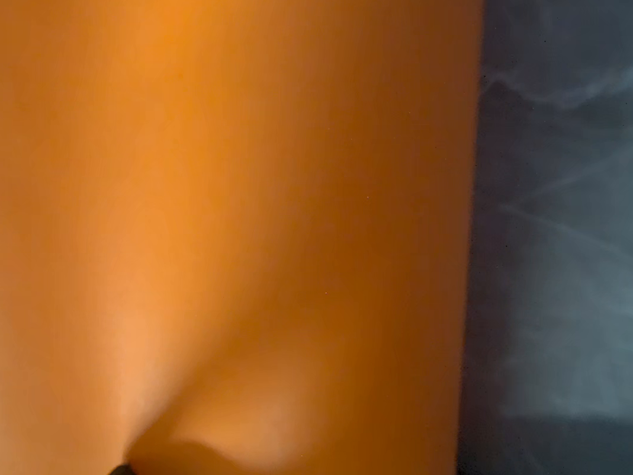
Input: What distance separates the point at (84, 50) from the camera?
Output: 6.7 cm
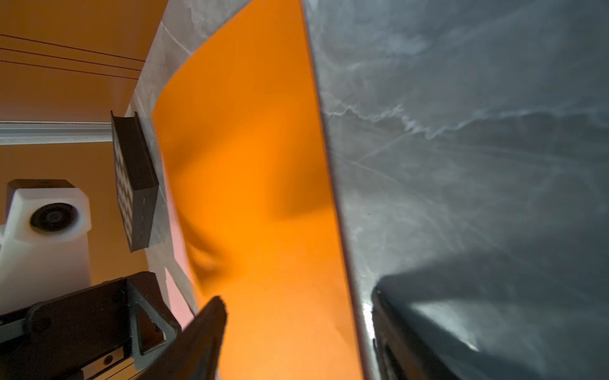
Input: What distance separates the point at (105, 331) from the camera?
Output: 16.8 cm
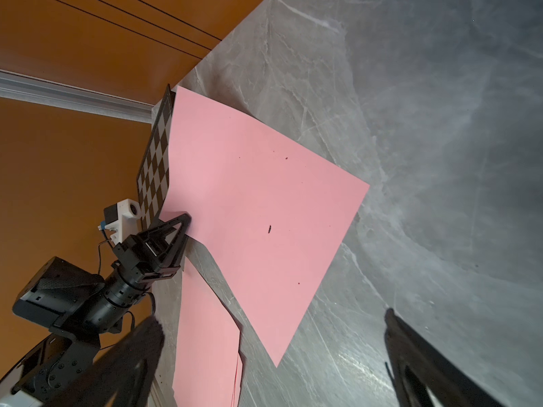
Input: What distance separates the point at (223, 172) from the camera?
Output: 33.2 cm
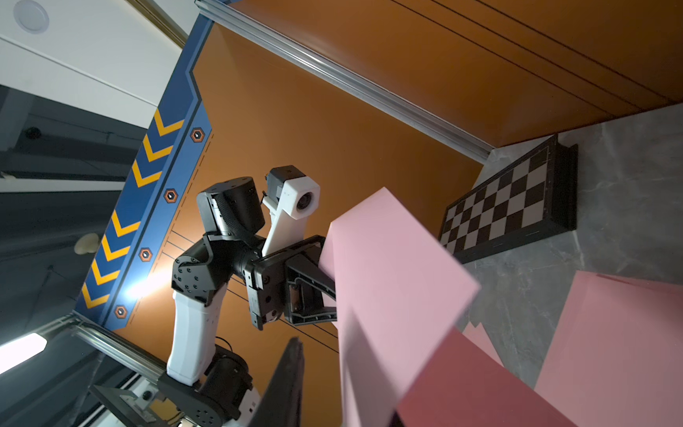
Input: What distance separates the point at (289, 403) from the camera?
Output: 6.8 cm
